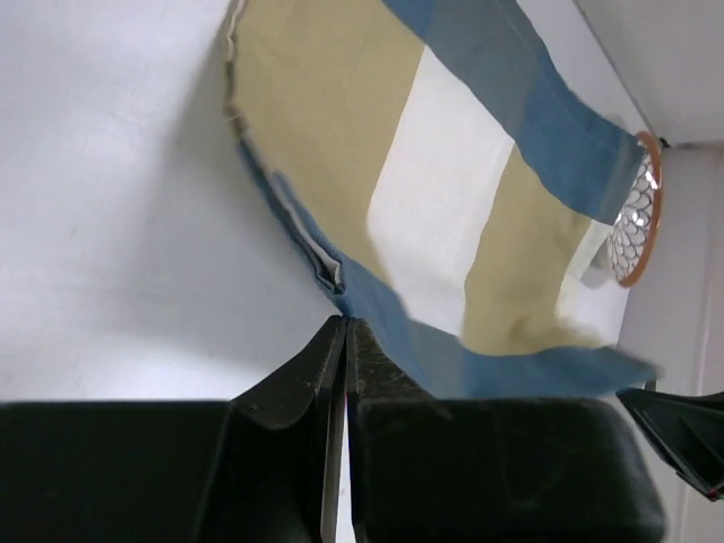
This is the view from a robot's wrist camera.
Please compute the straight-line distance between the spot at (493,255) and the spot at (198,378). Use inches. Answer in a sentence.
From the spot at (493,255) to the spot at (198,378) it is 11.0 in.
Please compute the straight-line distance between the spot at (264,170) and the spot at (86,94). Use inches. Answer in a sentence.
From the spot at (264,170) to the spot at (86,94) it is 3.4 in.
Please compute the straight-line distance between the spot at (144,276) and the spot at (304,186). Use inches. Answer in a sentence.
From the spot at (144,276) to the spot at (304,186) it is 4.0 in.
Between the spot at (114,334) and the spot at (264,170), how much farther out is the latter? Use inches. Answer in a sentence.
Along the optical axis, the spot at (264,170) is offset behind the spot at (114,334) by 1.3 in.
the spot at (198,378) vs the spot at (86,94), which is further away
Answer in a sentence.
As for the spot at (198,378) and the spot at (86,94), the farther away is the spot at (198,378).
For this image, determine the depth of the spot at (493,255). Use inches. Answer in a sentence.
From the lens, the spot at (493,255) is about 16.2 in away.
What distance separates the spot at (144,276) from the camera? Use inches. Answer in a sentence.
The range from the camera to the spot at (144,276) is 8.5 in.
